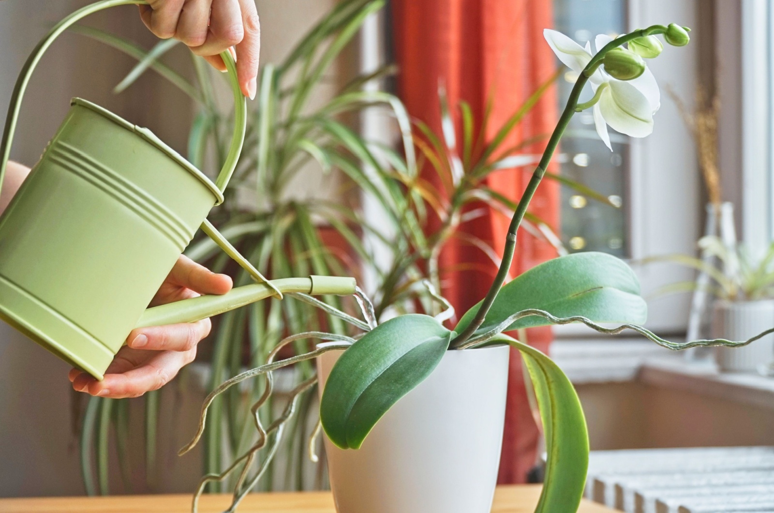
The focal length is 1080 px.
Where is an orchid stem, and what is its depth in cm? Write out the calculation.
Pixel: (540, 178)
Endpoints: (456, 348), (653, 25)
Apparent size = sqrt((653 - 456)**2 + (348 - 25)**2) = 378 px
Physical size ~ 22.7 cm
Distance = focal length * physical size / apparent size = 1080 * 22.7 / 378 = 64.9 cm
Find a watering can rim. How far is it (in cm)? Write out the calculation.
Pixel: (153, 141)
Endpoints: (73, 98), (223, 197)
Apparent size = sqrt((223 - 73)**2 + (197 - 98)**2) = 180 px
Physical size ~ 10.4 cm
Distance = focal length * physical size / apparent size = 1080 * 10.4 / 180 = 62.4 cm
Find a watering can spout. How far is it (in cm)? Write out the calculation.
Pixel: (242, 299)
Endpoints: (139, 319), (353, 279)
Apparent size = sqrt((353 - 139)**2 + (319 - 279)**2) = 218 px
Physical size ~ 13.9 cm
Distance = focal length * physical size / apparent size = 1080 * 13.9 / 218 = 68.9 cm
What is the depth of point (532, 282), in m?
0.750
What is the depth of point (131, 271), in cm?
62.6
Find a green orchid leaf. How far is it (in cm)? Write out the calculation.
Pixel: (569, 294)
Endpoints: (462, 317), (638, 284)
Apparent size = sqrt((638 - 462)**2 + (317 - 284)**2) = 179 px
Physical size ~ 12.4 cm
Distance = focal length * physical size / apparent size = 1080 * 12.4 / 179 = 74.8 cm
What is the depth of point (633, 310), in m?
0.736
